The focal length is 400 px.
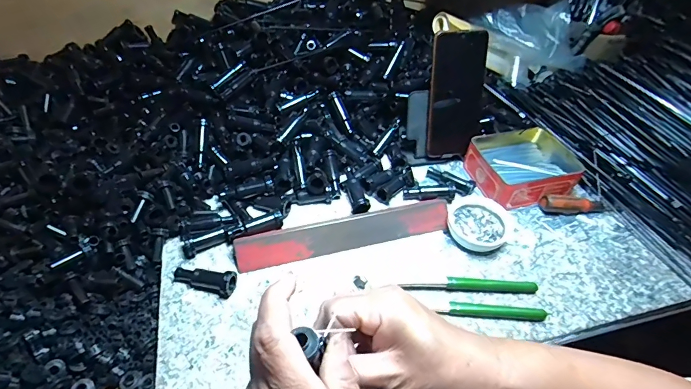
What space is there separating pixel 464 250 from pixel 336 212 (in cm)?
16.4

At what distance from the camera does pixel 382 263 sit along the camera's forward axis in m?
0.461

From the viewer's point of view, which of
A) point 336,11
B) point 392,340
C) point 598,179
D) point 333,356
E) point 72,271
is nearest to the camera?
point 333,356

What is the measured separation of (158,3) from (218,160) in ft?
1.041

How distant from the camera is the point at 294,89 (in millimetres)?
587

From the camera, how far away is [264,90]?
589mm

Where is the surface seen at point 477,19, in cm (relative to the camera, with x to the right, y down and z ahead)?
(23.8, -31.7, 71.6)

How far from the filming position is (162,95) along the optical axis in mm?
592

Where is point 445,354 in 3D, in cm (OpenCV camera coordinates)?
(6.1, 9.7, 24.4)

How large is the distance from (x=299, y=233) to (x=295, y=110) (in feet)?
0.634

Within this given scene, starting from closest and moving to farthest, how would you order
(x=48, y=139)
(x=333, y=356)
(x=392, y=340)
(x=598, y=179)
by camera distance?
1. (x=333, y=356)
2. (x=392, y=340)
3. (x=48, y=139)
4. (x=598, y=179)

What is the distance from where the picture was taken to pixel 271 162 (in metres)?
0.514

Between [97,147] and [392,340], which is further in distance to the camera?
[97,147]

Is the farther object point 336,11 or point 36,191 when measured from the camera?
point 336,11

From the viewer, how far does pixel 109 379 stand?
0.373m

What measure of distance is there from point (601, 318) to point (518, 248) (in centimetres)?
10.6

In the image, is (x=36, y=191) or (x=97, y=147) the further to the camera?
(x=97, y=147)

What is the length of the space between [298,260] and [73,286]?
0.762 feet

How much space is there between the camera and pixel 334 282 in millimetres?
441

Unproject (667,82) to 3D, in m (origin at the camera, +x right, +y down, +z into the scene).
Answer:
(0.464, -0.162, 0.580)

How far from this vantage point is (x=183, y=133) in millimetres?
541

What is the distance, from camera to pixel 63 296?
0.403m

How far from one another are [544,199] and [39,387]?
1.913 ft
